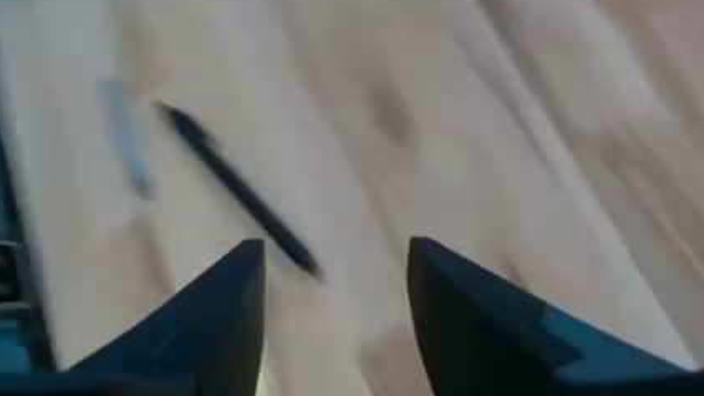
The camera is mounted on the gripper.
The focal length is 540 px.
Q: The black pen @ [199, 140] — how far ahead of the fingertips along the approach axis? Tell me briefly.
A: 21.0 centimeters.
Q: Tell me the sideways distance I'd have to cover to line up with the black pen. Tell me briefly.
A: 6.6 centimeters left, approximately.
